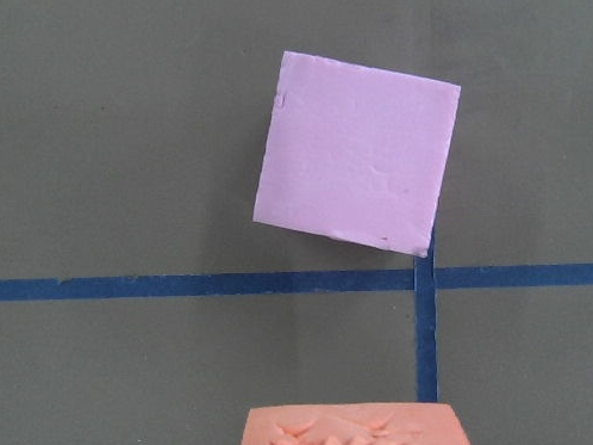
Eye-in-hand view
Estimate the distance between the camera and the spot at (526, 352). Tell me briefly.
Somewhere near 0.247m.

What is the depth value of the spot at (205, 47)? Tell me briefly.
Approximately 0.251m.

Less than 0.2m from the camera: is that where the spot at (180, 416) is? (Y/N)
N

What's the camera's distance to the spot at (425, 19)? Tell me briefly.
Its depth is about 0.246m.

